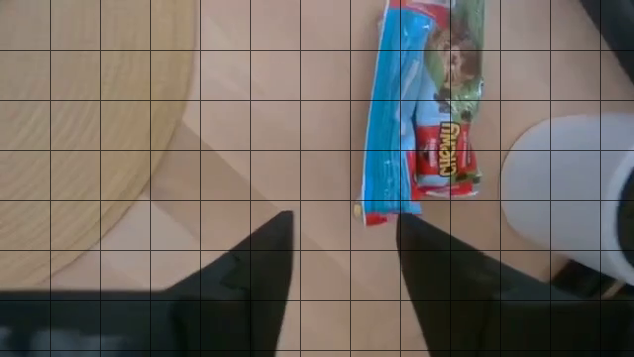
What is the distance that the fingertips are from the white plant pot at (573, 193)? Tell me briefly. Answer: About 14.6cm straight-line.
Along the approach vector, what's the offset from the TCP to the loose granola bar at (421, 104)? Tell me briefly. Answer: Around 9.7cm forward.
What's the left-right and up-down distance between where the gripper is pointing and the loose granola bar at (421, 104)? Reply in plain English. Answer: 5.2cm to the right and 2.9cm up in the gripper's own frame.
